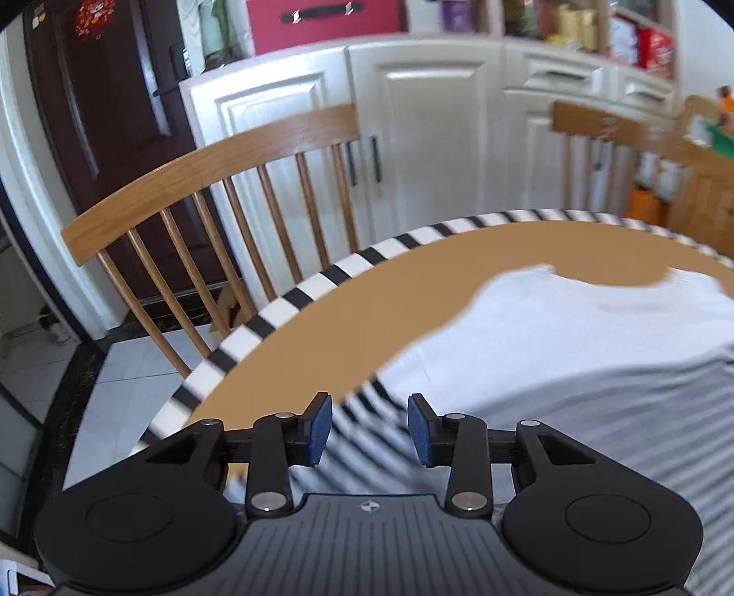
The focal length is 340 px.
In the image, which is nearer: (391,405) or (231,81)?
(391,405)

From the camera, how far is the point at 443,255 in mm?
327

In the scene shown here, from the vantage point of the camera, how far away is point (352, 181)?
89.5 centimetres

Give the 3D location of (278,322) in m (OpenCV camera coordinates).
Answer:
(-0.081, 0.006, 0.283)

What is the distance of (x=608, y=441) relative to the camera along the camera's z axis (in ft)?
0.542

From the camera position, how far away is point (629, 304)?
24.4 centimetres

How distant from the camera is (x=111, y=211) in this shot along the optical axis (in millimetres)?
332

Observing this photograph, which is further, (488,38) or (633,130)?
(488,38)

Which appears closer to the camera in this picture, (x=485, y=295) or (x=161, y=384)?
(x=485, y=295)

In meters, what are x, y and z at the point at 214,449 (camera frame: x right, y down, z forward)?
(-0.041, 0.034, 0.076)

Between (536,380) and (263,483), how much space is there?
19.2 cm

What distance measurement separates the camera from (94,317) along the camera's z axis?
1.447 metres

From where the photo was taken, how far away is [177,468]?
0.062 meters

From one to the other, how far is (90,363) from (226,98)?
160.0 cm

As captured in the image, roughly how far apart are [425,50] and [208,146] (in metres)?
0.631

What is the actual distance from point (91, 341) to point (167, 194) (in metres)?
1.803

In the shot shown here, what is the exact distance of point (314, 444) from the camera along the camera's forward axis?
9.3 cm

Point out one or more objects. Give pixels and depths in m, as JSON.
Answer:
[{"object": "brown table", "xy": [367, 312], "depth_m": 0.279}]
